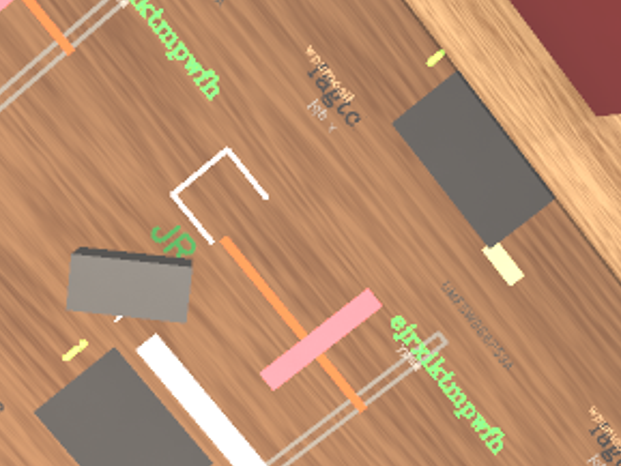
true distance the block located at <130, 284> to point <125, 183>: 0.048 m
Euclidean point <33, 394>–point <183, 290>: 0.088 m
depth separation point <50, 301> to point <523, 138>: 0.854 m
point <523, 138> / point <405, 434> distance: 0.888 m
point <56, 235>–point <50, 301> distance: 0.029 m
